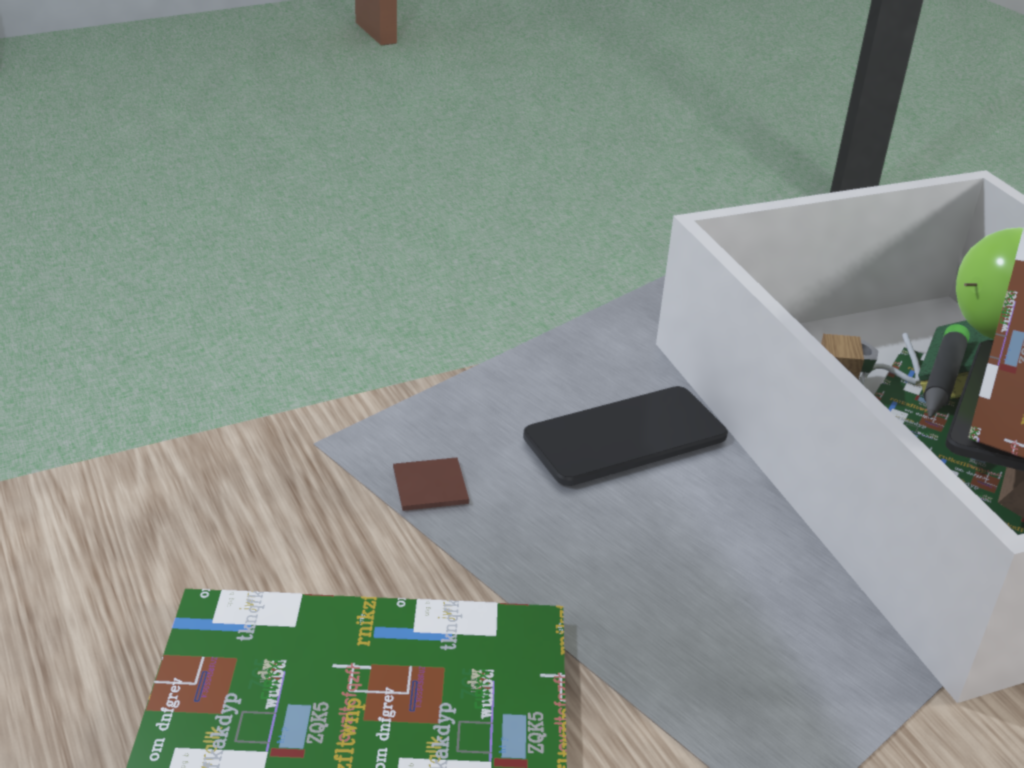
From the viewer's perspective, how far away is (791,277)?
1.026 m

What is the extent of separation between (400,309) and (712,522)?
6.036ft

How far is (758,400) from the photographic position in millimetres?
886

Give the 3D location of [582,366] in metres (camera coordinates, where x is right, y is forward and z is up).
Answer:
(0.057, 0.997, 0.014)

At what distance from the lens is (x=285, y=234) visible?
2876mm

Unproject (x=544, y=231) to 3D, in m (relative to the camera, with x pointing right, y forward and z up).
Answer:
(0.078, 2.946, 0.365)

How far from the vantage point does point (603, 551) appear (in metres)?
0.821

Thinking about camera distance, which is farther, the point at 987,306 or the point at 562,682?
the point at 987,306

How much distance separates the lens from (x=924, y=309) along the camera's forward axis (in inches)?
42.87

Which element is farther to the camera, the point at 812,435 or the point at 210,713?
the point at 812,435

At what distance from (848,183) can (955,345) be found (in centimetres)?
221.2

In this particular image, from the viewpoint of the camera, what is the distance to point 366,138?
3.328 m

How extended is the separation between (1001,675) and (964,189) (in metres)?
0.469

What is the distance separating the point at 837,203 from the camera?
99.8 centimetres

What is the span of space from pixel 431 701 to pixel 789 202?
0.512 m

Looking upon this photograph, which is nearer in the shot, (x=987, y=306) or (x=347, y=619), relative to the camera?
(x=347, y=619)

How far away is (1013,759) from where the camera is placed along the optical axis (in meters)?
0.699

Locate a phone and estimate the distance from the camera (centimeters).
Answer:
(623, 435), 91.1 centimeters
